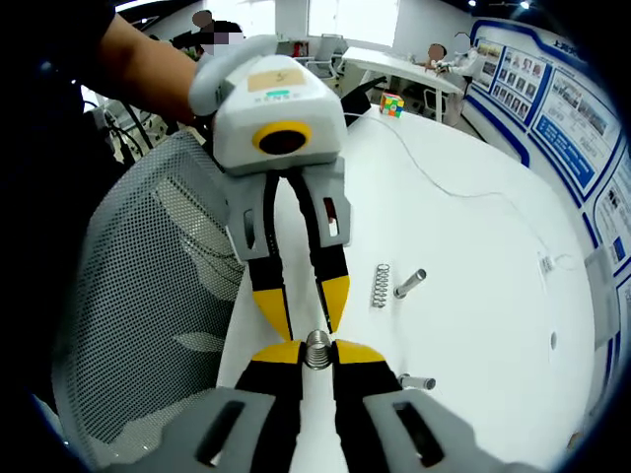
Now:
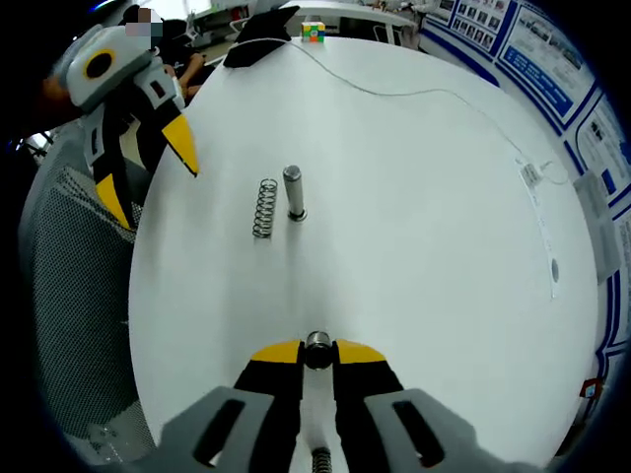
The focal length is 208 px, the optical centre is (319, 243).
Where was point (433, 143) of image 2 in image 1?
[483, 243]
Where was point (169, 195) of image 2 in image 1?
[286, 249]
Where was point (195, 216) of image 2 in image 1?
hidden
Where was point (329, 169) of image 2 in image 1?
[420, 262]
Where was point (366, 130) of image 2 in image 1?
[442, 230]
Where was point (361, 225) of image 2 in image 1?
[437, 306]
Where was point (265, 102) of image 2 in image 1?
[368, 184]
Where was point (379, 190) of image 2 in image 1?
[449, 282]
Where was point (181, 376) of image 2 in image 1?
hidden
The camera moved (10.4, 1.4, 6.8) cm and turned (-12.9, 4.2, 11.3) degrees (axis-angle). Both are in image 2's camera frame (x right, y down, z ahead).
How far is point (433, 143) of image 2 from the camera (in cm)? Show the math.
In image 1: (483, 243)
Lens distortion: too large to triangulate
Depth ≈ 21.6 cm
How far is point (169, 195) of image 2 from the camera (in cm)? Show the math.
In image 1: (286, 249)
Lens distortion: too large to triangulate
Depth ≈ 18.2 cm
